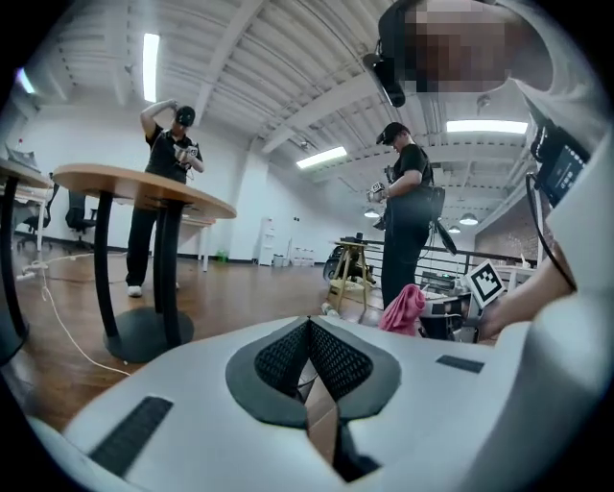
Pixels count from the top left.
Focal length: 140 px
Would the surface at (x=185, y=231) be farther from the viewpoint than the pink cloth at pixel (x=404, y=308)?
yes
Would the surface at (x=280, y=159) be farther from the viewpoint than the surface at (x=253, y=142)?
yes
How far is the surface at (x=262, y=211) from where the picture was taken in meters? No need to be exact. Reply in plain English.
From where the picture was taken, the surface at (x=262, y=211) is about 3.5 m away.
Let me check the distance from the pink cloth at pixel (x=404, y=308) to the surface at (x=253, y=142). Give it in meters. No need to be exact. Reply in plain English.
Measured in 3D, the distance from the pink cloth at pixel (x=404, y=308) to the surface at (x=253, y=142) is 4.0 m.
